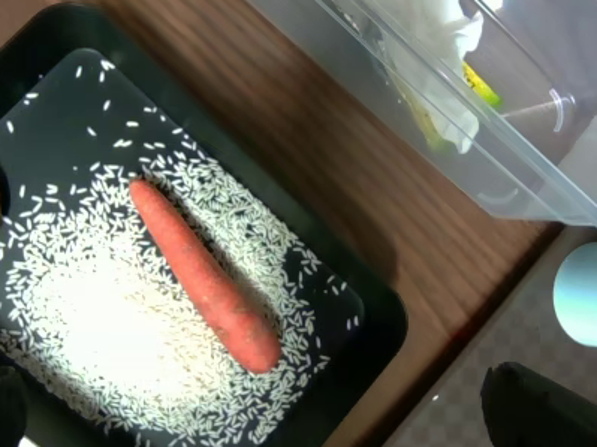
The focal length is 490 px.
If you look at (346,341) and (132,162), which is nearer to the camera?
(132,162)

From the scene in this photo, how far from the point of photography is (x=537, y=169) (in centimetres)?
25.6

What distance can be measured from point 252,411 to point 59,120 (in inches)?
8.46

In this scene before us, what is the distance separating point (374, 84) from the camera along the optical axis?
0.29m

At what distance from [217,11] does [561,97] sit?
0.26 m

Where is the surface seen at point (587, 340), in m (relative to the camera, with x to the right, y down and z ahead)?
(0.204, 0.083, 0.363)

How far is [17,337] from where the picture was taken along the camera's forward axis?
26.7cm

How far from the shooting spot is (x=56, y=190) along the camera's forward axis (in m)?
0.27

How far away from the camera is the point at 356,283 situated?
0.32m

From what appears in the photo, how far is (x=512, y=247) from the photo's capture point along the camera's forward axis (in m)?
0.36

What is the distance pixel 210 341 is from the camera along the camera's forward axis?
299 mm

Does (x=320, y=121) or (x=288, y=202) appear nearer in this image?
(x=288, y=202)

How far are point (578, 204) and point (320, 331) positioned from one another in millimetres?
163

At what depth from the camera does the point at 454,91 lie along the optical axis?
9.50 inches

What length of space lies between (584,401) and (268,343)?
0.713ft

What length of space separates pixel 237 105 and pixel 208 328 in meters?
0.14

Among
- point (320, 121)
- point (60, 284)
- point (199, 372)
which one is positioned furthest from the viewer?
point (320, 121)

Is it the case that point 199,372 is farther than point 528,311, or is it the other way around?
point 528,311

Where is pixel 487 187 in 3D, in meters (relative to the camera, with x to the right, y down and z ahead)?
(0.118, -0.023, 0.318)

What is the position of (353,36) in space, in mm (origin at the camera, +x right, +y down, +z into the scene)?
(28, -98, 257)

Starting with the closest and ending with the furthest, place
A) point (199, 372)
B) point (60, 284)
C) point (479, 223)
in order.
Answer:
point (60, 284)
point (199, 372)
point (479, 223)

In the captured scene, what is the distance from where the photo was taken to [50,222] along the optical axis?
0.27 meters

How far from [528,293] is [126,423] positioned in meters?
0.29
